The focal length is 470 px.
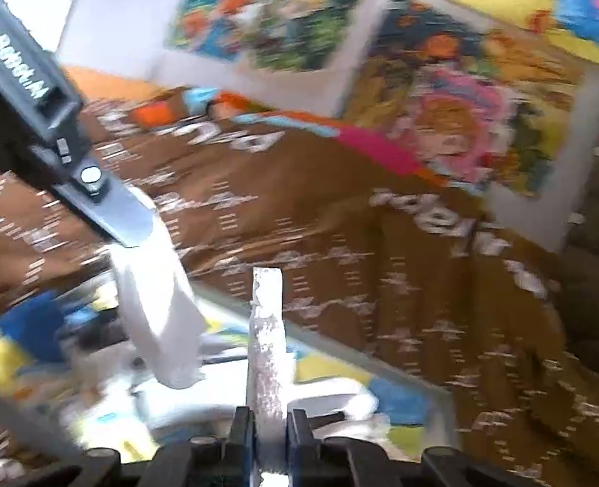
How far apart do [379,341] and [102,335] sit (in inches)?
11.96

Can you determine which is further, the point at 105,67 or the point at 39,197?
the point at 105,67

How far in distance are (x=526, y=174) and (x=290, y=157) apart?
2.042 ft

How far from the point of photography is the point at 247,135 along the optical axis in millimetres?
746

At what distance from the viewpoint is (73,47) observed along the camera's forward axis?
136.6cm

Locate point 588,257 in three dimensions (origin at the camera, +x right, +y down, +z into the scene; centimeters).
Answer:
(48.4, 0.8, 68.2)

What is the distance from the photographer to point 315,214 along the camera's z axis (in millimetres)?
623

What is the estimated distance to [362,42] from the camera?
3.573 feet

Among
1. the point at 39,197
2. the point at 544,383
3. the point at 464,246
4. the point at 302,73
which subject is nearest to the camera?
the point at 544,383

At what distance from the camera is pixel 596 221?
2.282 feet

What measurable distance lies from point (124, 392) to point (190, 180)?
1.368ft

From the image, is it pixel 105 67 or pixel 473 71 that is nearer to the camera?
pixel 473 71

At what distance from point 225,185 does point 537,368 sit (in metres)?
0.449

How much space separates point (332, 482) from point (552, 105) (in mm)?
1130

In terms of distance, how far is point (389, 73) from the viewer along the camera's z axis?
107.8cm

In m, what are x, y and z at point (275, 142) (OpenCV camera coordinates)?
(-0.036, -0.159, 0.730)

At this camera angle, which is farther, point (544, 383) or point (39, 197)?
point (39, 197)

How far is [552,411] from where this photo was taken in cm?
39.2

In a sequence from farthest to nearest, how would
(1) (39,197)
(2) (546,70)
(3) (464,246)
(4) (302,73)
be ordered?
(4) (302,73)
(2) (546,70)
(3) (464,246)
(1) (39,197)

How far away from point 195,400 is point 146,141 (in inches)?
21.09

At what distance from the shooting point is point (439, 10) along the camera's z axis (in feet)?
3.343

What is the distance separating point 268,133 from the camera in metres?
0.752

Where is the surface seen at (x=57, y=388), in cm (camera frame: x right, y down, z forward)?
(-15.5, 8.9, 26.2)
